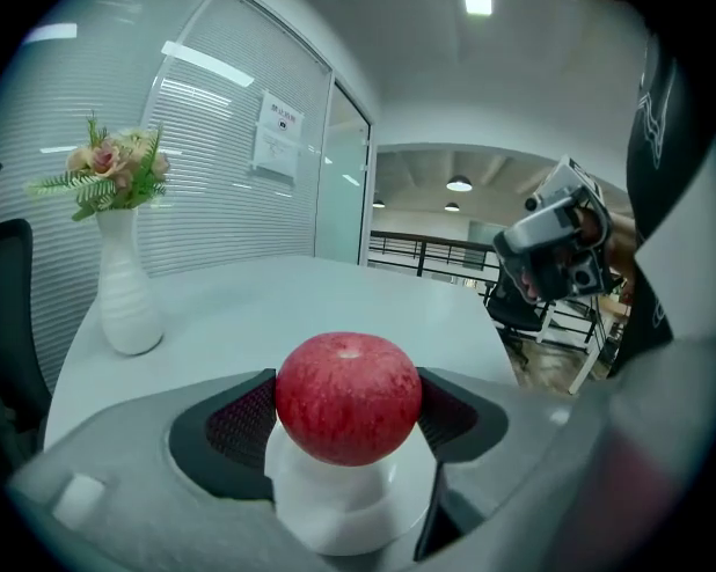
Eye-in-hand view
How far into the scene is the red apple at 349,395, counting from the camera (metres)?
0.055 m
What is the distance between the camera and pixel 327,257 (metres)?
1.547 m
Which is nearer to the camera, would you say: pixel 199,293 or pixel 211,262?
pixel 199,293
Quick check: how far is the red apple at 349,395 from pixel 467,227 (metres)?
6.118 m
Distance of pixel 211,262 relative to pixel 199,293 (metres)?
0.397 m
